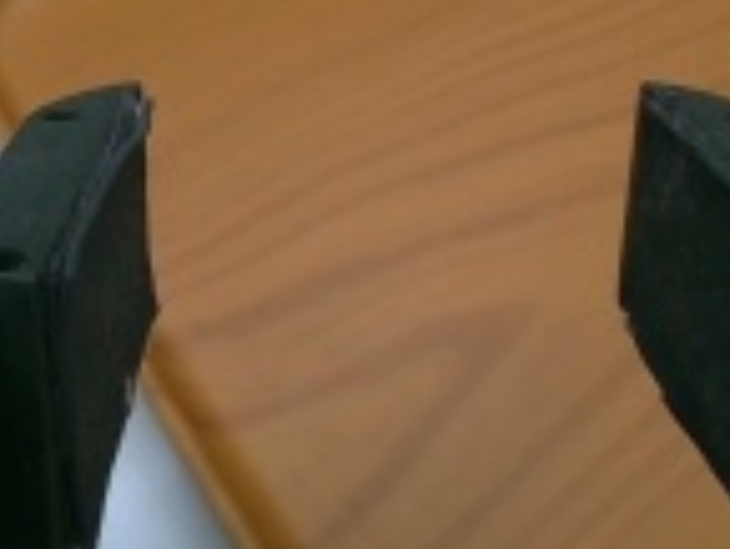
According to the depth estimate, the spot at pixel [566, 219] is 20 cm from the camera.
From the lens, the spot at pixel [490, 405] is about 18 cm away.
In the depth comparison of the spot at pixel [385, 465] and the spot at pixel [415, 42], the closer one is the spot at pixel [385, 465].
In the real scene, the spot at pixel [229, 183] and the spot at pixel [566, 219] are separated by 6 cm, point to point.
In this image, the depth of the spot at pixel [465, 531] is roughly 17 cm.
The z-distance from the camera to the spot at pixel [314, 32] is 23 cm.
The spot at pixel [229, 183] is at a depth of 21 cm.
